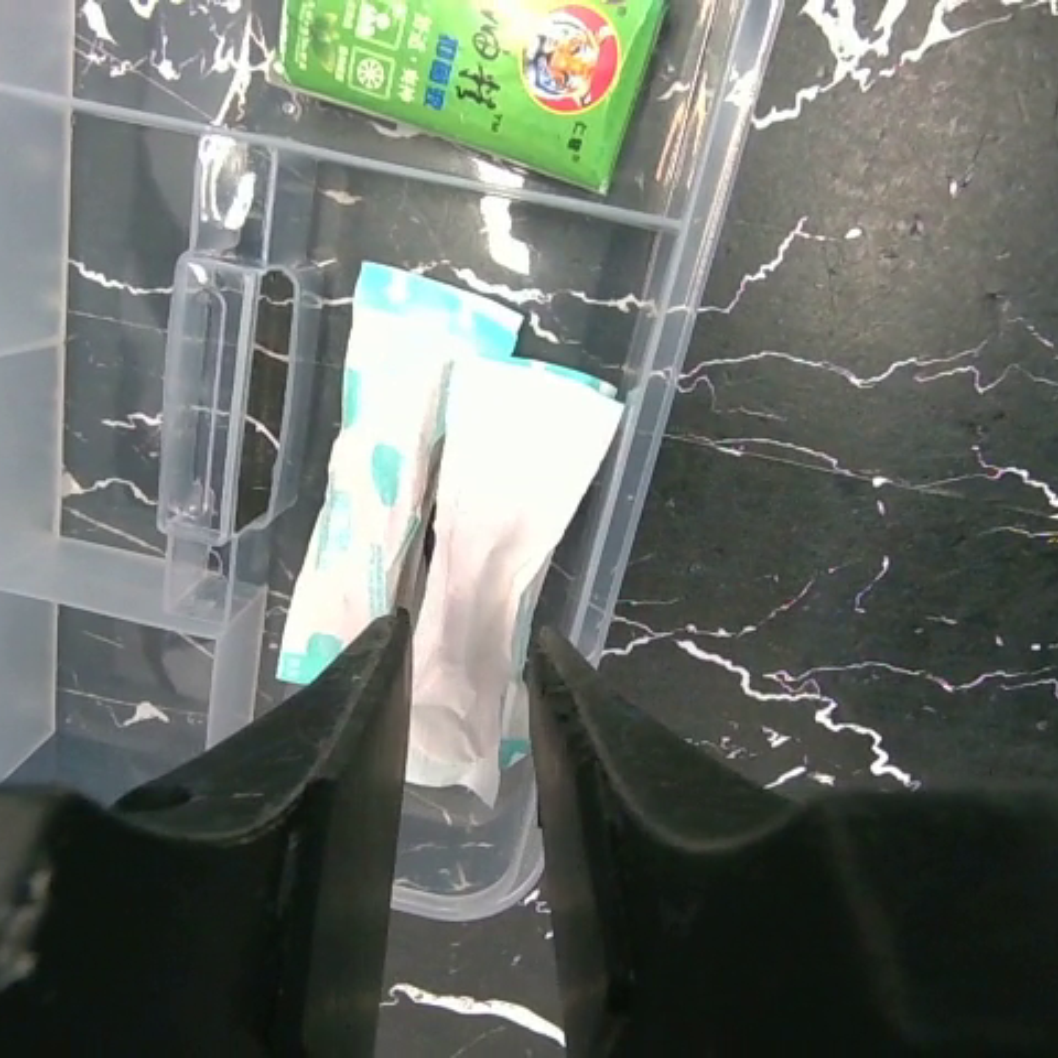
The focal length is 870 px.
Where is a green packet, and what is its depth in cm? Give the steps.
Position in the image: (530, 82)
Endpoints: (316, 95), (638, 95)
Size in the image = 638 - 316 = 322 px
Actual size ≈ 5.1 cm
Distance from the camera = focal length × actual size / size in the image = 870 × 5.1 / 322 = 13.8 cm
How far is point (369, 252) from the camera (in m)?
0.165
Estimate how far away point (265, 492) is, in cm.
18.3
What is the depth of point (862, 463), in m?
0.169
